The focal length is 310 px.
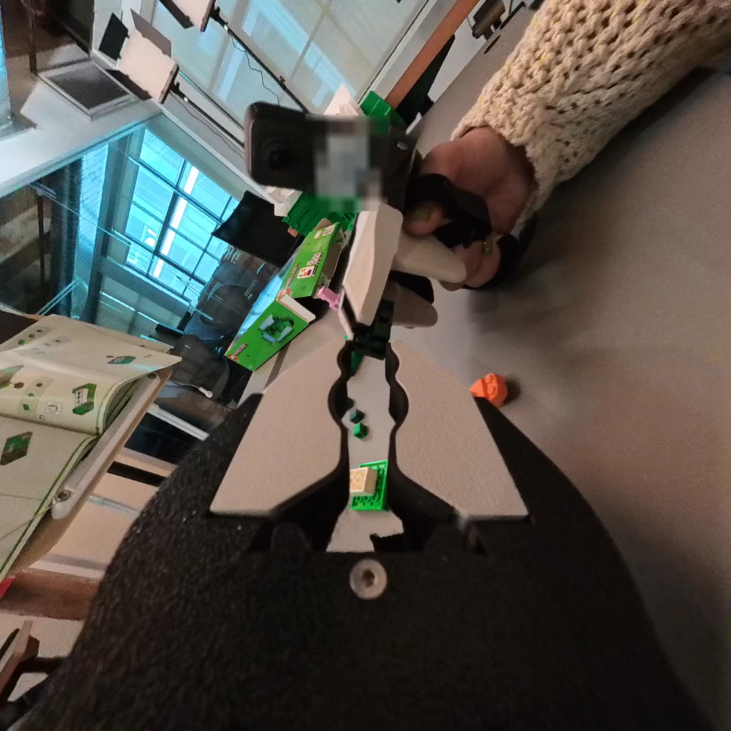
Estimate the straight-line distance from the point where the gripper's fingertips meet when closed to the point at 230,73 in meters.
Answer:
4.90

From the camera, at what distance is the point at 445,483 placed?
0.226 ft

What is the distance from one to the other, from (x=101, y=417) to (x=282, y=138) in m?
0.39

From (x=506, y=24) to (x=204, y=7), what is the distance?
5.806 ft

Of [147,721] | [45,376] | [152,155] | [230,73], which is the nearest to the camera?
[147,721]

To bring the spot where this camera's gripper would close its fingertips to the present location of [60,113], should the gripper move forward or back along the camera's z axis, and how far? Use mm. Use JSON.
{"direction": "forward", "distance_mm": 2567}

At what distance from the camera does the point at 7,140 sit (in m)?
2.35

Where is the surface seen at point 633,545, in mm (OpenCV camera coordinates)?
(92, 62, 105)

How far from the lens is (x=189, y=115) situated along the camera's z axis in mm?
3554

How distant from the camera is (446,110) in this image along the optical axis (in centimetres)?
61.3

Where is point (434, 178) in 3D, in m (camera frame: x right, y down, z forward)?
(0.035, -0.095, 0.156)

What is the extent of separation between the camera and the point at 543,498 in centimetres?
6.6

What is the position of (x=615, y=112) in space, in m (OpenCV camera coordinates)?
(0.142, -0.144, 0.174)

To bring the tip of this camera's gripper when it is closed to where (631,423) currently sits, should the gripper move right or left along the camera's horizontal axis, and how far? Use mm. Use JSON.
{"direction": "right", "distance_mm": 106}

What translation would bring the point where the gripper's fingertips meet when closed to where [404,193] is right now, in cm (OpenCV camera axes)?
(1.8, -7.2, 0.1)

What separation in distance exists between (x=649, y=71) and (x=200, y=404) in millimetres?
4147

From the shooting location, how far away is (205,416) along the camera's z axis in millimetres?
3765

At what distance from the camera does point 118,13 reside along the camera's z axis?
2.94 metres

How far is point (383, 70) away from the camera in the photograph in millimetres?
3259

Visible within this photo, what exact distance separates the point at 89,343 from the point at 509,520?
0.61m

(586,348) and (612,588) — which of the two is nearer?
(612,588)

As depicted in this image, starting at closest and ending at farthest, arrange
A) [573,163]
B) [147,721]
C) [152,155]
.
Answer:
[147,721]
[573,163]
[152,155]

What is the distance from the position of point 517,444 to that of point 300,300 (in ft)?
1.69

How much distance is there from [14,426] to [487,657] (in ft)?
1.70

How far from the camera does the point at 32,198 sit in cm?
361.1

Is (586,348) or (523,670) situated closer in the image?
(523,670)
